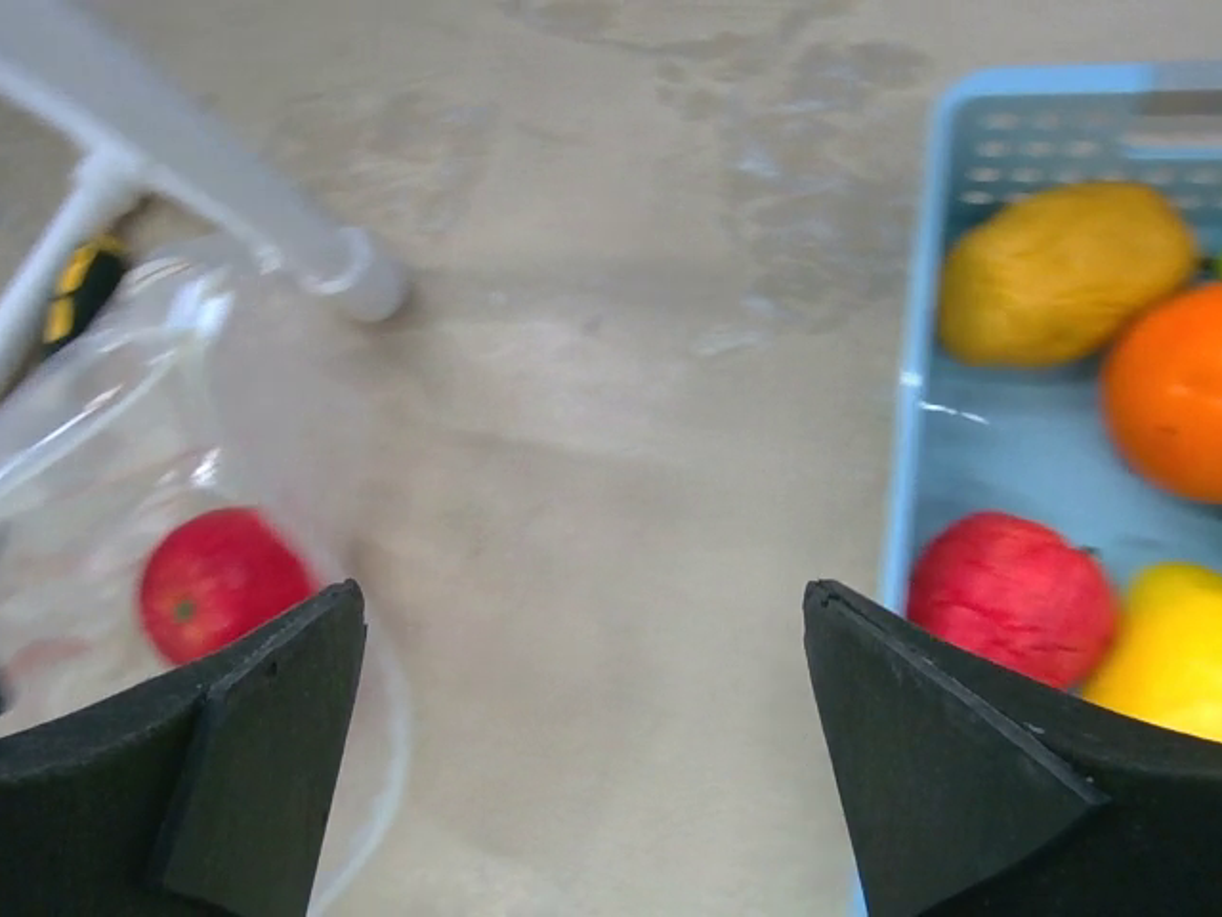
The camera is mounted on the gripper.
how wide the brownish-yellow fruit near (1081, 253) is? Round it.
0.06 m or so.
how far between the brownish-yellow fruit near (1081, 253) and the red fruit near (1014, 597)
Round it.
0.12 m
